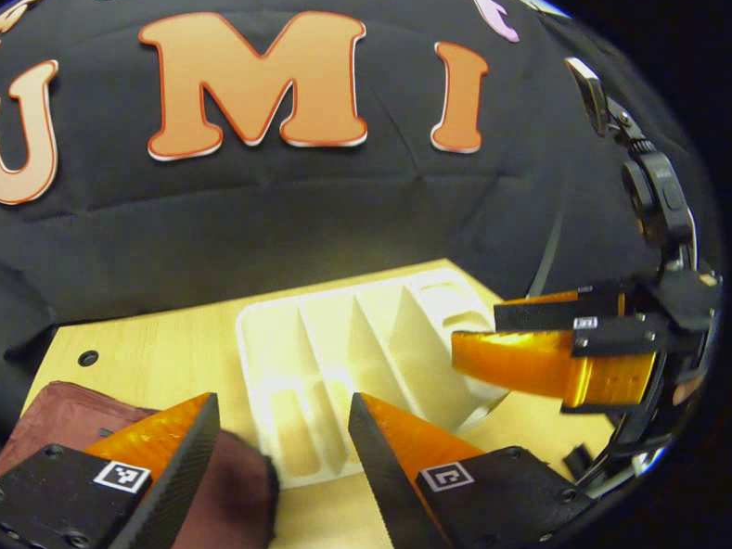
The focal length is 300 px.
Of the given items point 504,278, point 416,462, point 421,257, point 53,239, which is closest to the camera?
point 416,462

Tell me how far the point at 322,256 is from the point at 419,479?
2.091 feet

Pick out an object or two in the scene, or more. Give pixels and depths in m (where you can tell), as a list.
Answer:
- maroon schoolbag (70, 411): 0.207 m
- white tray (348, 352)

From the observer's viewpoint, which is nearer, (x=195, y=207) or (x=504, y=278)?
(x=195, y=207)

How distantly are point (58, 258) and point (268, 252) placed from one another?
1.534 ft

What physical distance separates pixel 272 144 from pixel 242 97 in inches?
4.27

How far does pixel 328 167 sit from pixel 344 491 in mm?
607

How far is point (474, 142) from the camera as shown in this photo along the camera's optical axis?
577mm

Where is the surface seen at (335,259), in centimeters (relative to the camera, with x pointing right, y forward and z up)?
(-7.2, 70.7, 4.1)

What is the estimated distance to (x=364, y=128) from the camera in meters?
0.489

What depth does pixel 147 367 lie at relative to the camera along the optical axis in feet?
1.409

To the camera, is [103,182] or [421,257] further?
[421,257]

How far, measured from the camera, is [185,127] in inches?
13.75

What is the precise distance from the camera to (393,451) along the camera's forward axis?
91 millimetres

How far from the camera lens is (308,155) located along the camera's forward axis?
49.1 centimetres

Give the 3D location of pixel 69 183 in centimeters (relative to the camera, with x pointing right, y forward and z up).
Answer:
(-48.9, 29.4, 19.8)

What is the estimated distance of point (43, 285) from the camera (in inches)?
13.85

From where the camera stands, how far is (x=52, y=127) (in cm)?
21.0
